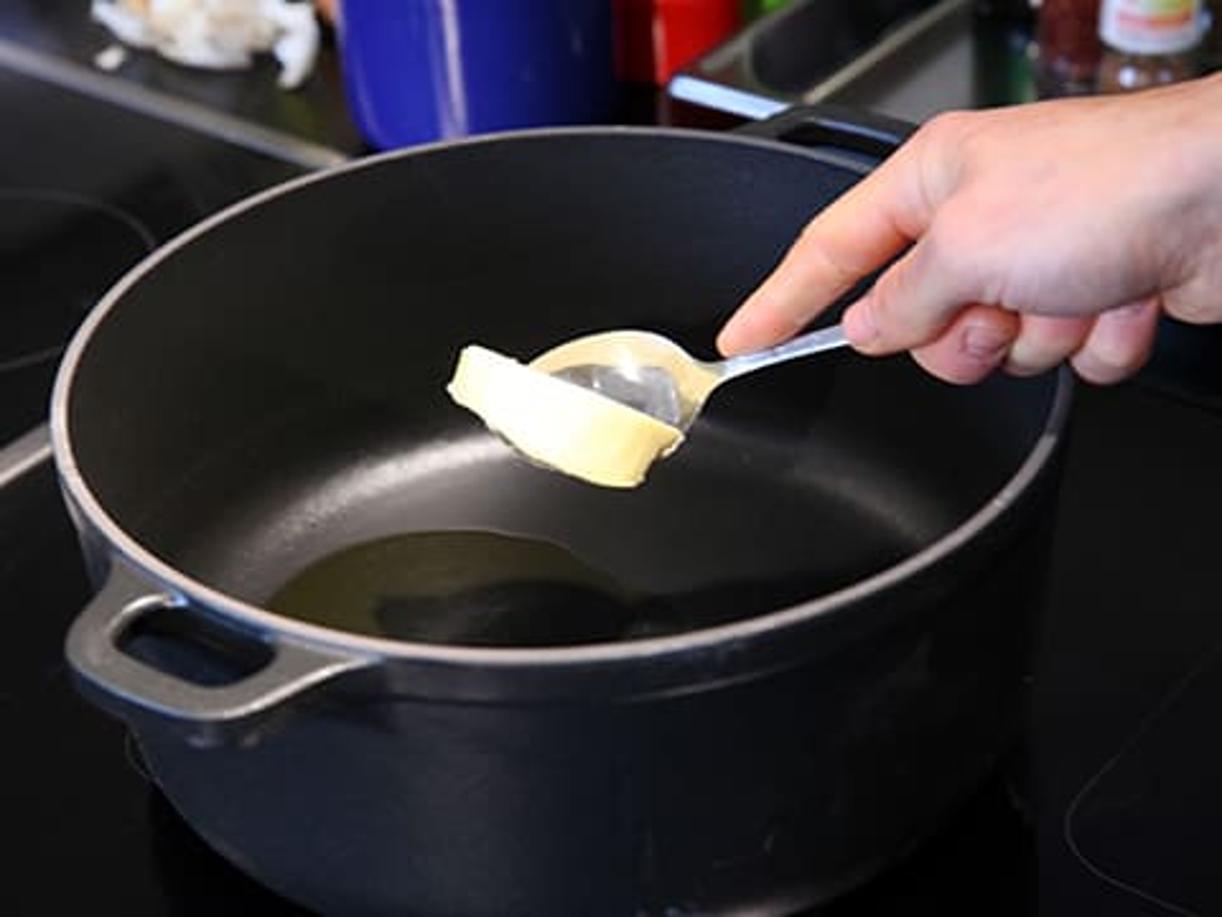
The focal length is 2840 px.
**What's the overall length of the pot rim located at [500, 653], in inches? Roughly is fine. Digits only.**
9

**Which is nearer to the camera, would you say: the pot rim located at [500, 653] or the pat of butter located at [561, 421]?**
pot rim

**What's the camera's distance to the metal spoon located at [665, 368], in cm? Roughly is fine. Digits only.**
88

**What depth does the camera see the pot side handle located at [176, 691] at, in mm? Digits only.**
685

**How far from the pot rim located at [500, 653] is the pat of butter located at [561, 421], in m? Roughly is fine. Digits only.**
0.15

